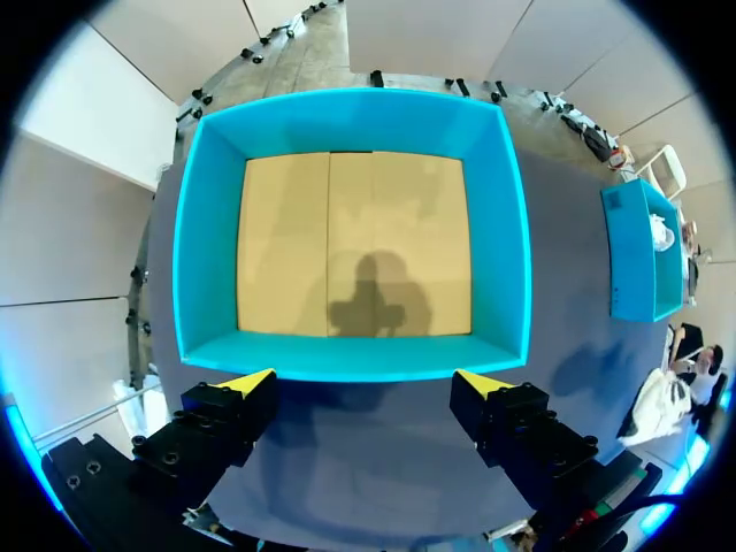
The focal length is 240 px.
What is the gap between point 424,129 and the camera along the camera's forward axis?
0.27m

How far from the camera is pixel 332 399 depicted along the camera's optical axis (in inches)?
13.53

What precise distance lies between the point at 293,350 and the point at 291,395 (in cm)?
12.8

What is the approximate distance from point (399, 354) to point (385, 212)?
19.8 cm

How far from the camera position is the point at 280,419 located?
343 millimetres

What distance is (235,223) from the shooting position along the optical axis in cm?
32.8

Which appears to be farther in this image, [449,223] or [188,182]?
[449,223]

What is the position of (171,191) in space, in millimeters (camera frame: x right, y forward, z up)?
(-380, 340, 177)

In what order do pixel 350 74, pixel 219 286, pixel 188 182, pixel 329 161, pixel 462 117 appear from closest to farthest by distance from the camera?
pixel 188 182 → pixel 462 117 → pixel 219 286 → pixel 329 161 → pixel 350 74

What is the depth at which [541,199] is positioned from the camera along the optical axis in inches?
13.61

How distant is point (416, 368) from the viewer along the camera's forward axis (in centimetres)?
21.4

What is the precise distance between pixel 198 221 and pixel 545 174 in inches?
22.86

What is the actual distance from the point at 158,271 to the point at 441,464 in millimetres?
647

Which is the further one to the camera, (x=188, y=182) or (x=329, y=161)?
(x=329, y=161)

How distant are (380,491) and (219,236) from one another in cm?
52.8

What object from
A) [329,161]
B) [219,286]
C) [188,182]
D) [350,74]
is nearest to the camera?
[188,182]

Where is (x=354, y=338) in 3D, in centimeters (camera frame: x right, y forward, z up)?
(-1.6, 33.3, -7.9)

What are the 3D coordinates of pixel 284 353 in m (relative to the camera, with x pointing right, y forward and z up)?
(-0.090, 0.252, -0.079)

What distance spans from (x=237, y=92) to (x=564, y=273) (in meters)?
1.98

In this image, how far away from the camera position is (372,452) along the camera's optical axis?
34.4 cm

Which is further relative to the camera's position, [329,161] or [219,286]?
[329,161]

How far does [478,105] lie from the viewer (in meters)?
0.20

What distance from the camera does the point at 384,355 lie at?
0.841 ft
